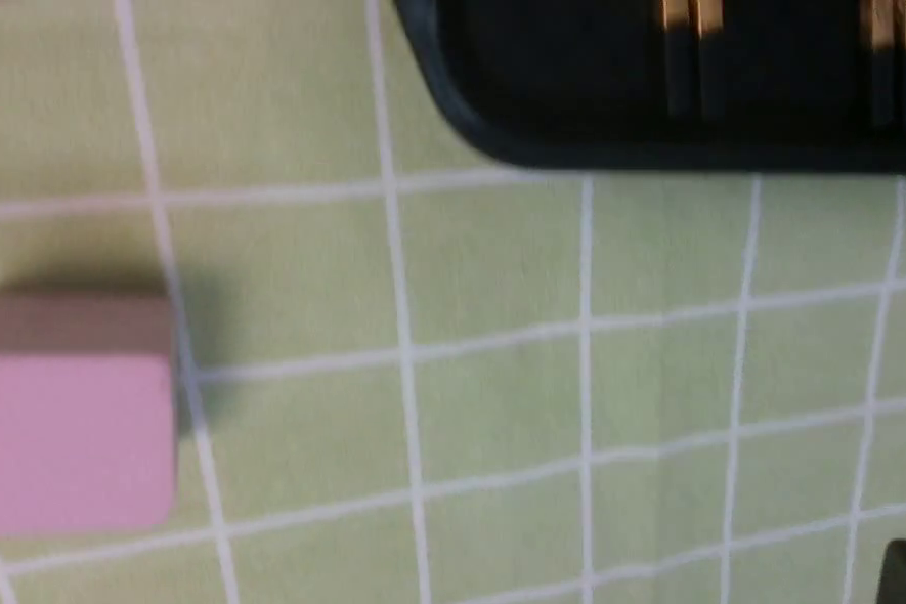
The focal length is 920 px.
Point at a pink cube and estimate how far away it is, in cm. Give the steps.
Position in the image: (71, 421)
Endpoints: (63, 280), (72, 533)
Apparent span = √((72 - 63)² + (533 - 280)²) = 253 px
Physical span ≈ 5.3 cm
Distance from the camera = focal length × physical span / apparent span = 920 × 5.3 / 253 = 19.3 cm
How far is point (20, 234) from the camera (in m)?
0.191
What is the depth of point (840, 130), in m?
0.243
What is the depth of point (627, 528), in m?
0.284
